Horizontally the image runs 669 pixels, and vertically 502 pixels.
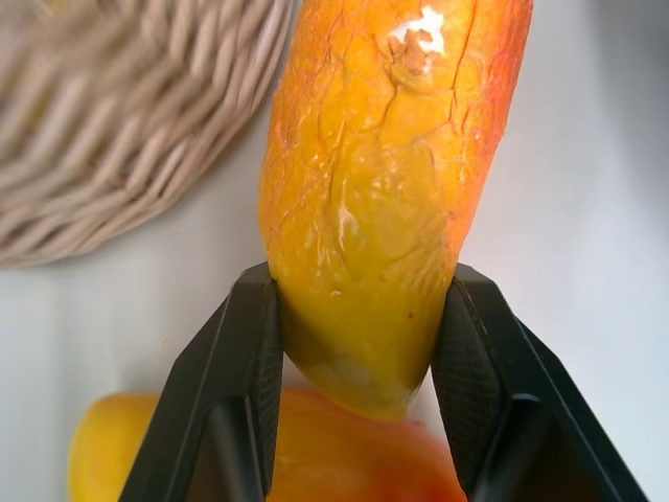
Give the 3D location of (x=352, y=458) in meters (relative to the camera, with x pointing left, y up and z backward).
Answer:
(-0.005, -0.046, -0.091)

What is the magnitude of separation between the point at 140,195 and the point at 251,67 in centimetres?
4.8

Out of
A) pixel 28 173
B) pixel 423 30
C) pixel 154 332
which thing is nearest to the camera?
pixel 423 30

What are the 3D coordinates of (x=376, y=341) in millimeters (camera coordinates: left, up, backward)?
(-8, -16, -72)

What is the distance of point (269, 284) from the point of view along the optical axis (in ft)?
0.251

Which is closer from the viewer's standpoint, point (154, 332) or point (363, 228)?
point (363, 228)

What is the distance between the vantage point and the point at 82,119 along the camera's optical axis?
8.7 cm

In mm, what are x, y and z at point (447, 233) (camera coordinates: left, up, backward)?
(-20, 3, -68)

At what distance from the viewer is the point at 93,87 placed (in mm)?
84

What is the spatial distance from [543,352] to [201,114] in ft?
0.317

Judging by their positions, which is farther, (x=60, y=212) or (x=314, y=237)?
(x=60, y=212)

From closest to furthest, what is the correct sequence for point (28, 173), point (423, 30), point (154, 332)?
point (423, 30) → point (28, 173) → point (154, 332)

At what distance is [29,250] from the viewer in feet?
0.374

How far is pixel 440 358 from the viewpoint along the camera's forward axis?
0.080 meters

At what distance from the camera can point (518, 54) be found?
0.070m

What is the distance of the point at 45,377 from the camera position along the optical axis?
158 mm

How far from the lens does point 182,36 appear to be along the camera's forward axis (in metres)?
0.091

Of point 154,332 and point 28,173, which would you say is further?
point 154,332

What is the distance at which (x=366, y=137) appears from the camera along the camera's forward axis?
64mm

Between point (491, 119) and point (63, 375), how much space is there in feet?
0.564

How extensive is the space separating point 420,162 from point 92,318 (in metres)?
0.148

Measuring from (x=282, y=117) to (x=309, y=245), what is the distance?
2.4 centimetres

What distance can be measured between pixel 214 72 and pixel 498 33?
70 mm
